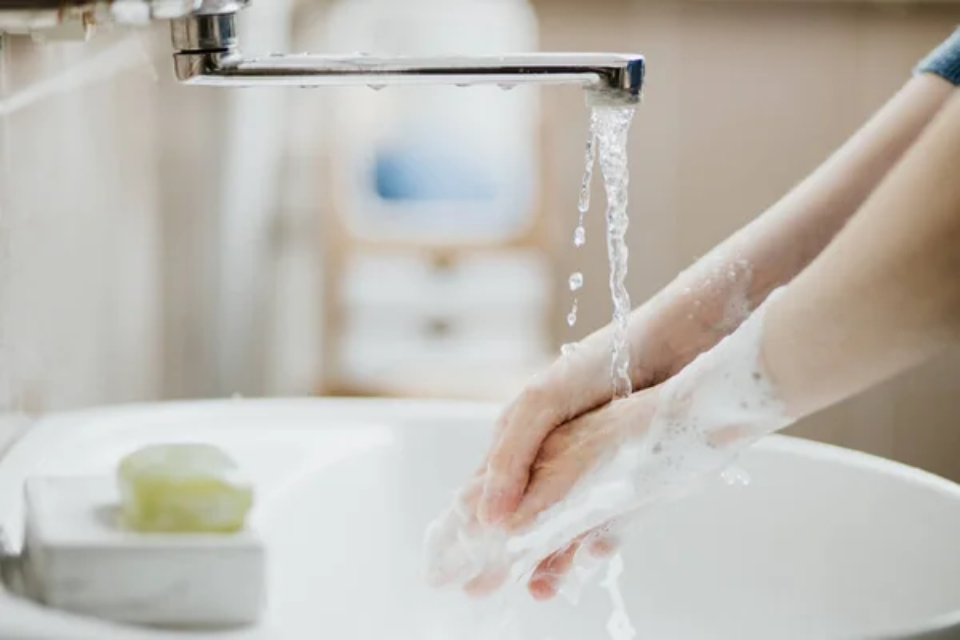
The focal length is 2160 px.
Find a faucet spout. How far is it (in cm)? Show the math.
Position in the image: (362, 69)
Opposite edges: (176, 56), (644, 76)
Span in the image = √((644 - 176)² + (76 - 56)²) = 468 px
Real span ≈ 23.3 cm
Distance = focal length × real span / span in the image = 2160 × 23.3 / 468 = 107.5 cm
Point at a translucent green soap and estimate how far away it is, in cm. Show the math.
Position in the image: (183, 490)
Opposite edges: (119, 482), (252, 496)
Span in the image = √((252 - 119)² + (496 - 482)²) = 134 px
Real span ≈ 6.2 cm
Distance = focal length × real span / span in the image = 2160 × 6.2 / 134 = 99.9 cm
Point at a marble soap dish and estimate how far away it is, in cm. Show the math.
Position in the image: (135, 564)
Opposite edges: (26, 532), (263, 599)
Span in the image = √((263 - 26)² + (599 - 532)²) = 246 px
Real span ≈ 11.1 cm
Distance = focal length × real span / span in the image = 2160 × 11.1 / 246 = 97.5 cm
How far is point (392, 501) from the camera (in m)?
1.295
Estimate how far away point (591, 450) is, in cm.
115.1
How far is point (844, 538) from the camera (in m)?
1.205
